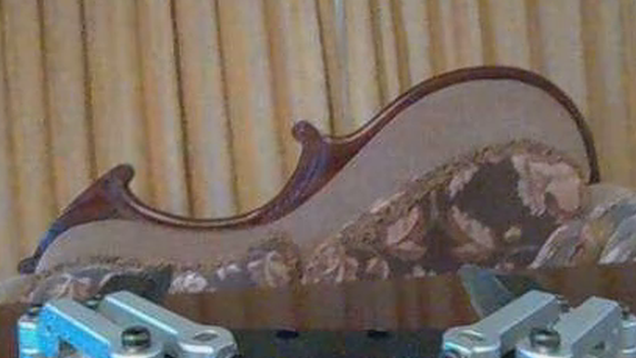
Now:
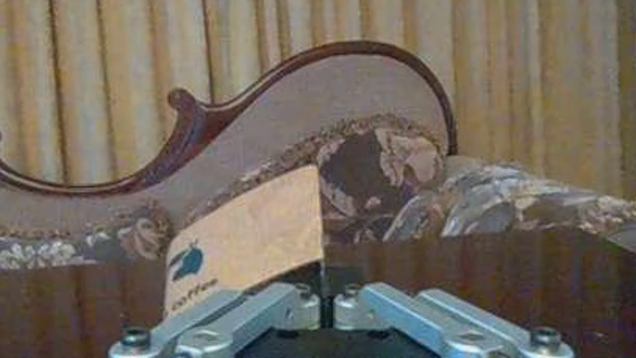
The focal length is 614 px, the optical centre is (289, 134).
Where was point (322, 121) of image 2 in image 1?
[453, 149]
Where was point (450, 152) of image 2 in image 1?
[593, 180]
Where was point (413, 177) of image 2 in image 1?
[555, 206]
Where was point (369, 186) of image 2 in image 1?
[507, 216]
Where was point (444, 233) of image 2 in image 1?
[605, 262]
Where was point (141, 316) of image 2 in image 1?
hidden
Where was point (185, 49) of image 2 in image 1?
[304, 83]
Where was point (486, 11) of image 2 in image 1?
[621, 29]
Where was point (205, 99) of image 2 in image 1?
[328, 131]
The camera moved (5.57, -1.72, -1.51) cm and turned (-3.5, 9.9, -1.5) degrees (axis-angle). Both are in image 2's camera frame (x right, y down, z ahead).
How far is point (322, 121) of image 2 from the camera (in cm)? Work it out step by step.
Match in image 1: (453, 149)
Lens distortion: small
With the camera's turn undone = (453, 149) rotated by (3.5, -9.9, 1.5) degrees = (343, 114)
Disparity in x = 343 - 322 = 21 px
Pixels from centre = 343 - 289 = 54 px
Depth = (focal length * move right - pixels from centre * move ahead) / disparity = (614 * 5.57 - 54 * (-1.51)) / 21 = (3419.98 - (-81.54)) / 21 = 3501.52 / 21 = 166.7 cm
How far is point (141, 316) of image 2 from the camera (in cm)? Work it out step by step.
Match in image 1: hidden, so can't triangulate
Depth by eye ~ 45.6 cm
